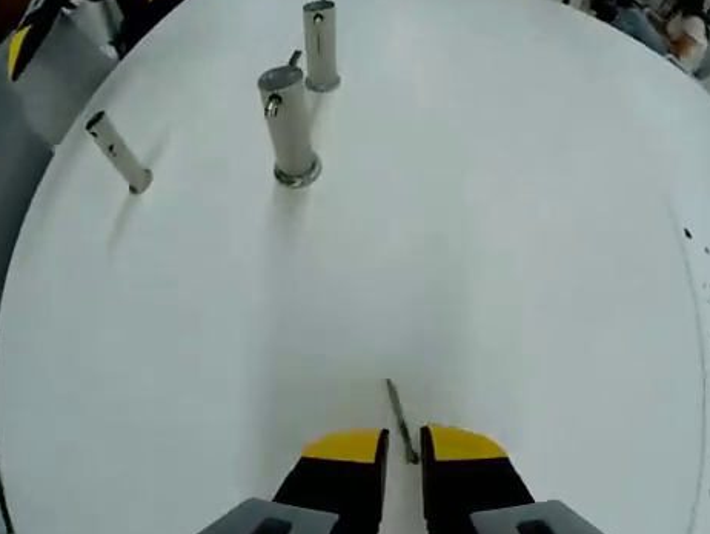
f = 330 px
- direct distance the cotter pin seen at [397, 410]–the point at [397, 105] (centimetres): 18.0
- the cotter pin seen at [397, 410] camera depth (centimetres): 12.7
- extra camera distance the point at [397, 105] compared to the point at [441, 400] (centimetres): 6.7
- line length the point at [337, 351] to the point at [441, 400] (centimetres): 5.0
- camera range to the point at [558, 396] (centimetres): 12.5
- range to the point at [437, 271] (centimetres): 15.0
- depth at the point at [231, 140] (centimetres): 18.5
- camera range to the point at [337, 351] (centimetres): 13.7
